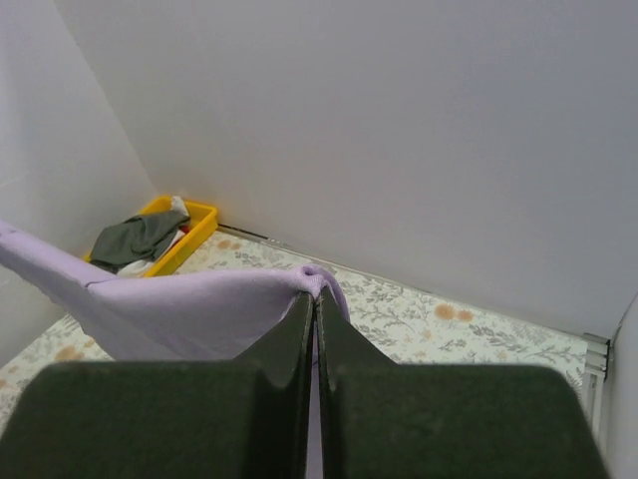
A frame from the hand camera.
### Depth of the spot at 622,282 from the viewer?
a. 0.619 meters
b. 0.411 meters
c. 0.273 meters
a

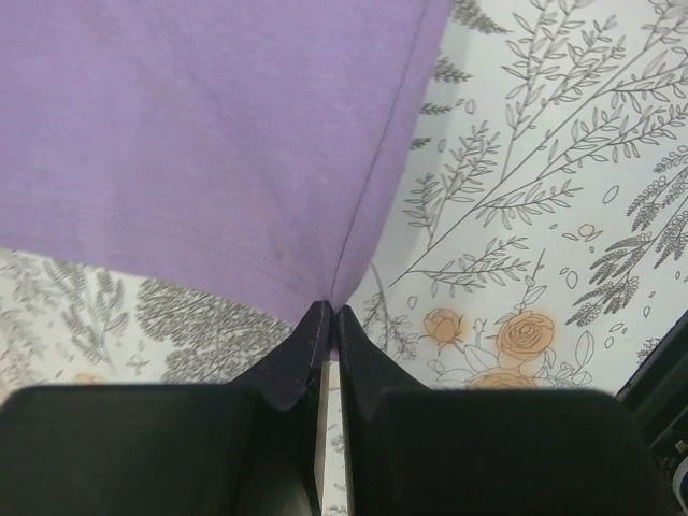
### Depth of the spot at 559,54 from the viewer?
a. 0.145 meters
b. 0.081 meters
a

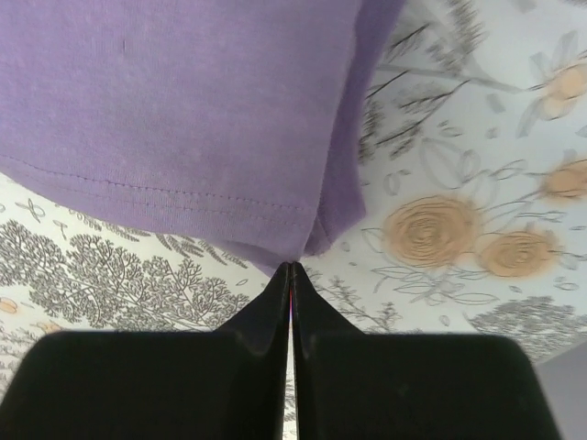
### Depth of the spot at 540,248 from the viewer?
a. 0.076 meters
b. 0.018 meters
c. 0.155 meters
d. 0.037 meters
c

